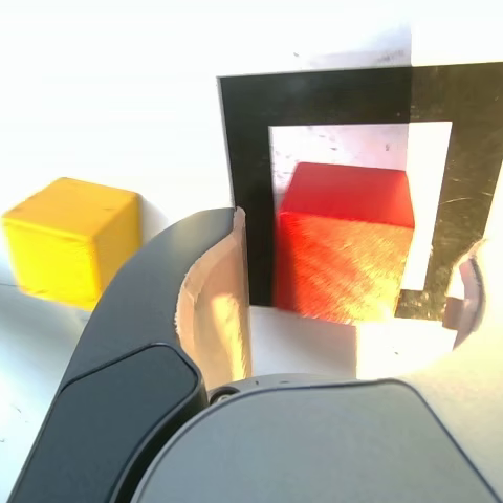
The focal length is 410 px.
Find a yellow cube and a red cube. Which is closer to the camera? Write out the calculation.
Yellow cube: at (73, 238), depth ≈ 15.3 cm
Red cube: at (348, 245), depth ≈ 11.7 cm
Compare the depths: 11.7 < 15.3
Closer to the camera: red cube
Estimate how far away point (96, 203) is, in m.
0.172
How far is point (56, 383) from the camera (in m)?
0.296
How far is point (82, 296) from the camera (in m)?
0.169
